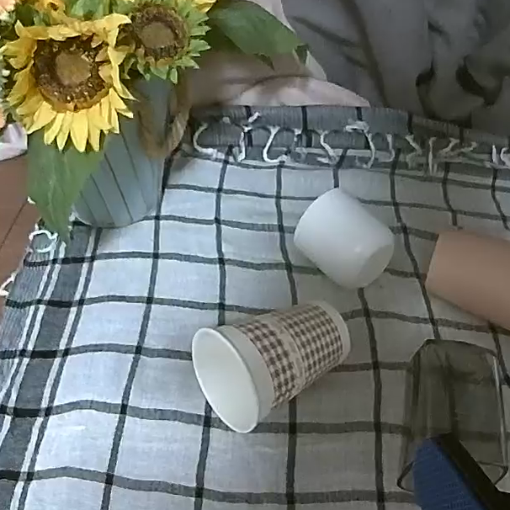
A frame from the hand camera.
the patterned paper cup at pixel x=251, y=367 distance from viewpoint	30 centimetres.
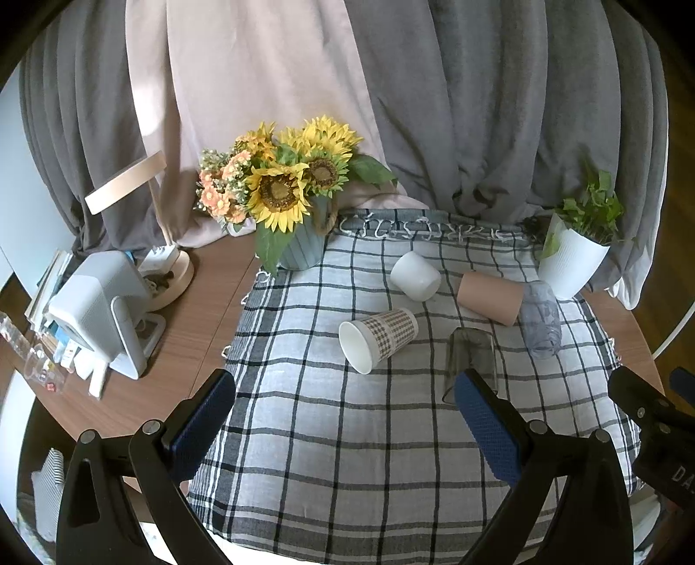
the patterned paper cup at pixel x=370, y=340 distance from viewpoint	31 centimetres.
